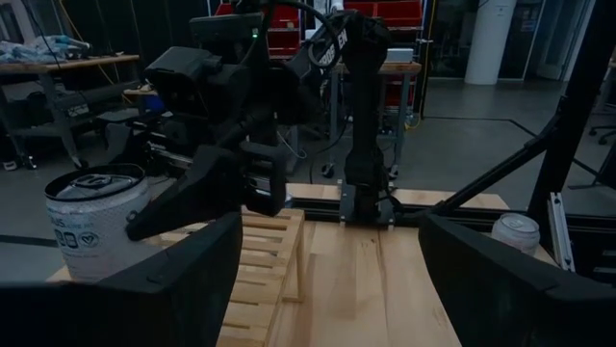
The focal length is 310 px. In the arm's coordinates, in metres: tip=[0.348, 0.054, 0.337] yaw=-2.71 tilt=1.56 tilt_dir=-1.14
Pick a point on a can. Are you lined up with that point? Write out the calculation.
Can: pixel (99, 194)
Going straight down, the gripper lands: below the image
Error right in the image ≈ -0.136 m
Error up in the image ≈ 0.073 m
Image right, in the arm's axes = (cos(yaw), sin(yaw)) = (cos(-2.71), sin(-2.71)) = (-0.908, -0.418)
Image up, in the arm's axes = (-sin(yaw), cos(yaw)) = (0.418, -0.908)
Move = error right × image right + error up × image up = -0.136 × (-0.908, -0.418) + 0.073 × (0.418, -0.908) = (0.154, -0.009) m
Goal = tip + move = (0.348, 0.054) + (0.154, -0.009) = (0.502, 0.045) m
Distance to move = √(0.154² + (-0.009)²) = 0.154 m
Lined up (within 0.02 m)? 0.154 ≥ 0.02, so no
